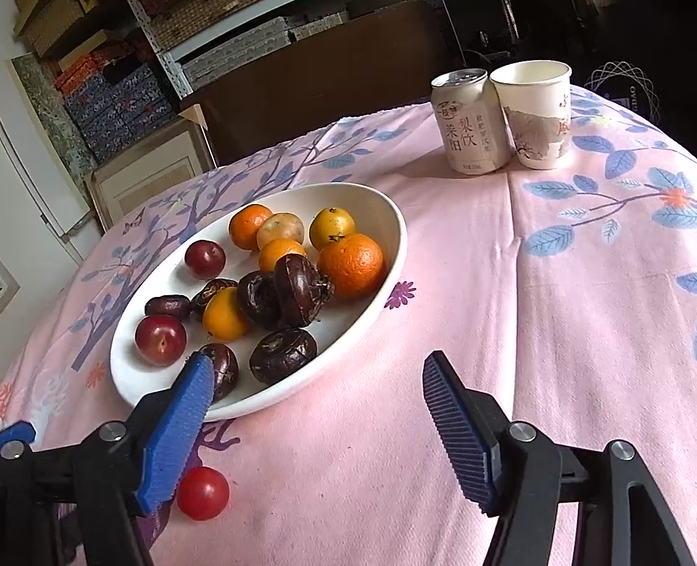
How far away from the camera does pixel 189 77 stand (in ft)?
3.592

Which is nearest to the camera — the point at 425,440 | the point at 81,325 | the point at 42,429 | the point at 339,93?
the point at 425,440

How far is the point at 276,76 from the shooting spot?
1036 millimetres

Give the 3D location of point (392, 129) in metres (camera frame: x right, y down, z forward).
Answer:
(0.062, -0.205, 0.473)

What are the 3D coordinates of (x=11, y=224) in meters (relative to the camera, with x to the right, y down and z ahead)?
(-1.271, -0.203, 0.975)

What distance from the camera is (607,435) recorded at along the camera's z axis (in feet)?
0.426

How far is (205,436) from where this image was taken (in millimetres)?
217

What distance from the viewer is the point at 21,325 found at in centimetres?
97.3

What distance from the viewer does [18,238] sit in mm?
1006

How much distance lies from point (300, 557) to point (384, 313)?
0.522 feet

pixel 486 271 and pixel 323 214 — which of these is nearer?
pixel 486 271

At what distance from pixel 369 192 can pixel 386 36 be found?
0.889 m

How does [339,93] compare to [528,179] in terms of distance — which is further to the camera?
[339,93]

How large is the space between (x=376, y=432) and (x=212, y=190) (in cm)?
48.5

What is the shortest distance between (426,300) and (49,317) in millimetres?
550

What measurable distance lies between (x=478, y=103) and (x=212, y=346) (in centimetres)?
28.4

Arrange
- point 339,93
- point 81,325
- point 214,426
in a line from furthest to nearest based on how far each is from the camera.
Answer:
point 339,93 → point 81,325 → point 214,426

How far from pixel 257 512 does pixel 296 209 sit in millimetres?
280

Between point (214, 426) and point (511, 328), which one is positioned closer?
point (511, 328)

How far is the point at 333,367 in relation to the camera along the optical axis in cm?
22.6

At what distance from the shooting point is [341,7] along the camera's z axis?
3.390ft

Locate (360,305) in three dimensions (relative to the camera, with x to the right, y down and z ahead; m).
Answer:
(0.008, 0.015, 0.244)

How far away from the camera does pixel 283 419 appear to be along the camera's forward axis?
0.685 feet
